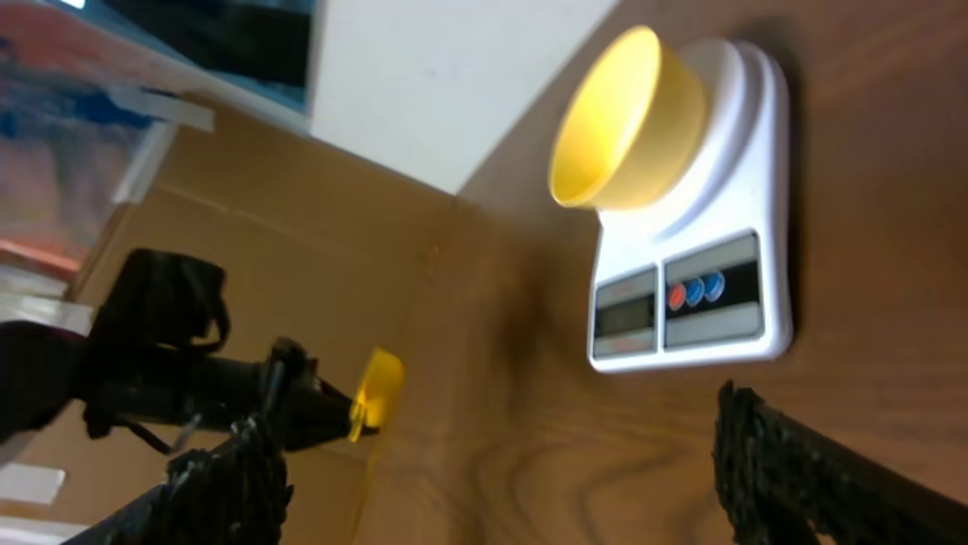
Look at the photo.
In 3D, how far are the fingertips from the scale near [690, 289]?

approx 22.2 cm

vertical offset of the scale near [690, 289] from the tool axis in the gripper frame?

5.5 cm down

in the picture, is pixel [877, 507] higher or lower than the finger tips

lower

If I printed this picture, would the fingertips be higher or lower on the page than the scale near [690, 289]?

lower

